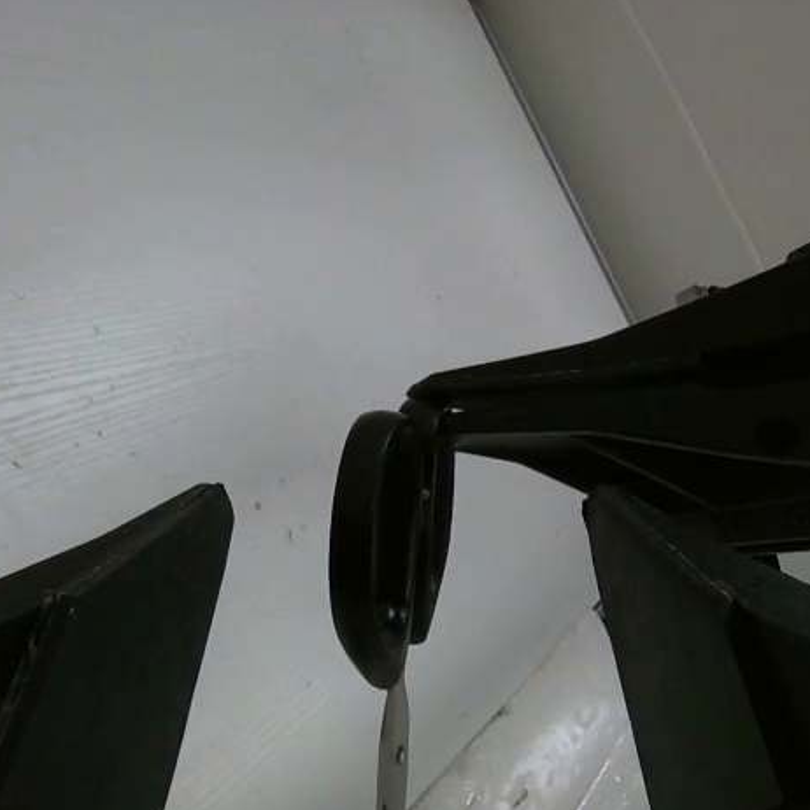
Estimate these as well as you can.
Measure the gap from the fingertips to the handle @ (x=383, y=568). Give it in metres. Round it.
0.02 m
